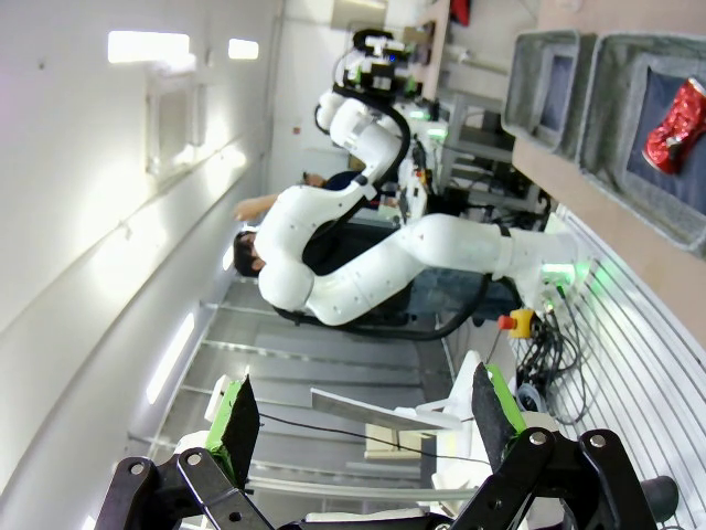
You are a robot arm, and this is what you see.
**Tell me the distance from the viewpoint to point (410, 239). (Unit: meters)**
Approx. 0.816 meters

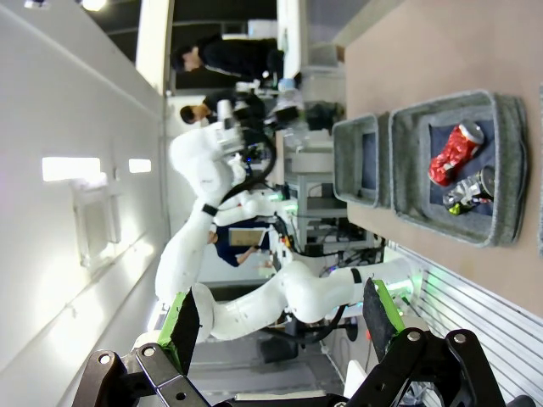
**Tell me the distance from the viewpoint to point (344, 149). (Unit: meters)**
Approx. 0.922 meters

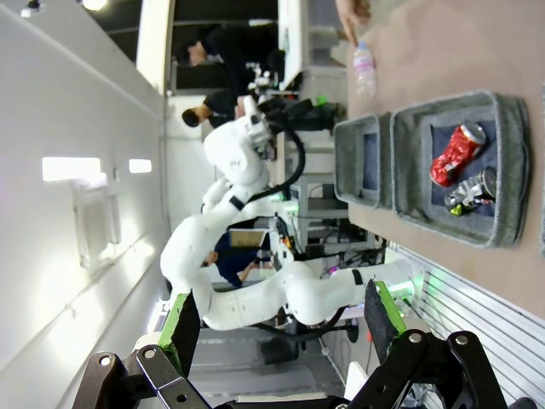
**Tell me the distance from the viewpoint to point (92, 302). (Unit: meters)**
Approx. 2.387 meters

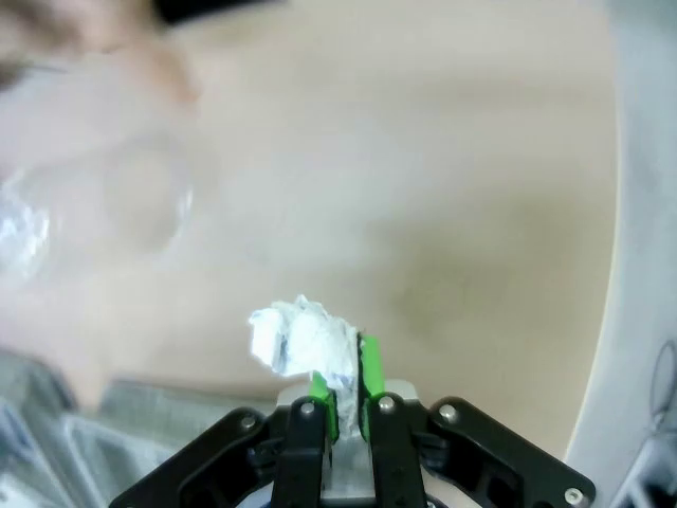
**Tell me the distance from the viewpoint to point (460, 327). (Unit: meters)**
Approx. 0.227 meters

